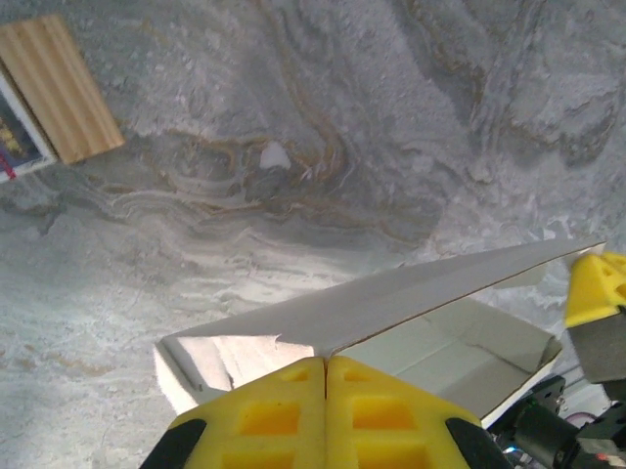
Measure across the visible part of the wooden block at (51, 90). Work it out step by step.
Real span ≈ 2.9 cm
Edge pixels: (27, 103), (88, 71)
Span in the image = sqrt((88 - 27)^2 + (103 - 71)^2) = 69 px
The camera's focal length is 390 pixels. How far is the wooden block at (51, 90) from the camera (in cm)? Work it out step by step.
Distance = focal length * real span / span in the image = 390 * 2.9 / 69 = 16.4 cm
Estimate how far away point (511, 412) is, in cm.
49.0
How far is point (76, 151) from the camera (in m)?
0.182
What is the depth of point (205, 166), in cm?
22.9
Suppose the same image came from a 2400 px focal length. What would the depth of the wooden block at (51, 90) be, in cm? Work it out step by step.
Distance = focal length * real span / span in the image = 2400 * 2.9 / 69 = 100.9 cm
